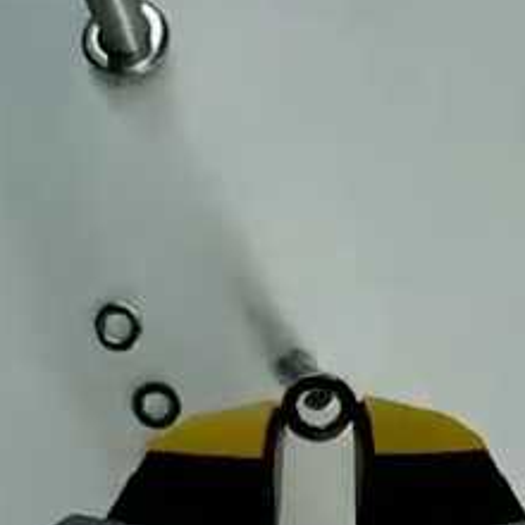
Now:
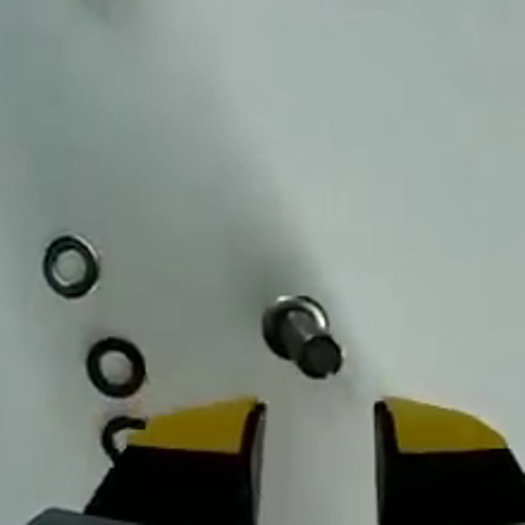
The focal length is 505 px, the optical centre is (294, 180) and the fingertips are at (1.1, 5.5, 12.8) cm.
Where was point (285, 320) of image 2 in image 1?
[294, 363]
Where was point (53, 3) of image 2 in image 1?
[89, 105]
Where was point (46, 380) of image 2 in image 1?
[97, 418]
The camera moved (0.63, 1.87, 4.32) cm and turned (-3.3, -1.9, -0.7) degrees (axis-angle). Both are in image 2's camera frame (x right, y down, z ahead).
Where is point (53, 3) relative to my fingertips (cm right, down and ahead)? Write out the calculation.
In image 1: (89, 105)
Lens distortion: too large to triangulate
Depth by eye ≈ 16.1 cm
Right of the camera ≈ -8.8 cm
Down from the camera ≈ -6.5 cm
From the fingertips = (right, down, depth) - fingertips = (-8.8, -6.5, 16.1) - (1.1, 5.5, 12.8) = (-9.9, -12.0, 3.3) cm
Between the fingers? no
